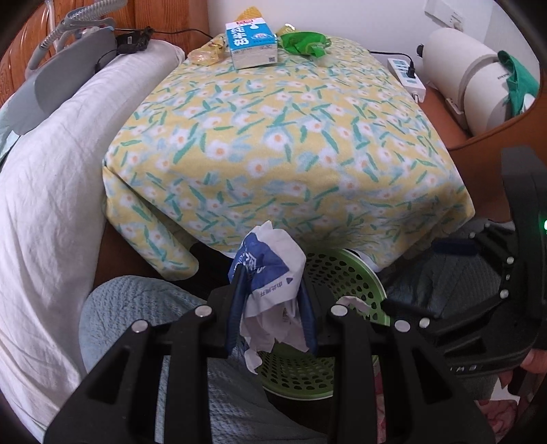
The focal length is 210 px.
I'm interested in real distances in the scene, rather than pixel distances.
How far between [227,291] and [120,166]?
0.178m

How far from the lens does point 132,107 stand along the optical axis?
0.671 feet

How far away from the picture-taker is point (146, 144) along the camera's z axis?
16.4 cm

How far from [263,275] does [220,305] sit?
0.094 feet

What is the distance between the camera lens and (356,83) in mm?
234

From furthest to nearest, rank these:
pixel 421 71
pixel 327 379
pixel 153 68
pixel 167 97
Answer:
1. pixel 421 71
2. pixel 327 379
3. pixel 153 68
4. pixel 167 97

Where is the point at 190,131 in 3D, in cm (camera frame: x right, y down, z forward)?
(-7.2, -8.2, 16.7)

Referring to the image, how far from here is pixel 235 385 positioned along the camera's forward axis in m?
0.147

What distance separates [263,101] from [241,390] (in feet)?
0.936

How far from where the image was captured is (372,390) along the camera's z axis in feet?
0.126

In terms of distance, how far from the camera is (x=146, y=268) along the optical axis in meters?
0.265

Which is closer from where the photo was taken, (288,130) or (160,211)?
(288,130)

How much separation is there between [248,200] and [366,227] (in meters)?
0.147

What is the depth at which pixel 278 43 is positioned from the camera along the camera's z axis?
0.275 meters

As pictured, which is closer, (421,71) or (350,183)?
(350,183)

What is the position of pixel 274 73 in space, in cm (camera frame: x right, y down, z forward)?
(0.5, -20.2, 23.4)

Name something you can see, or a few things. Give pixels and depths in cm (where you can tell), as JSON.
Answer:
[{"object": "green perforated trash basket", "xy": [345, 273], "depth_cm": 38.8}, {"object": "green wrapper", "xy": [304, 43], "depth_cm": 25.0}, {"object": "yellowish wrapper", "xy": [205, 55], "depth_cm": 24.2}, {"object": "yellow floral cloth", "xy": [274, 143], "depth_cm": 16.3}, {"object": "blue milk carton", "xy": [251, 43], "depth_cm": 20.3}, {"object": "white pillow", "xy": [44, 178]}]

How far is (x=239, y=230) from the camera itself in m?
0.263
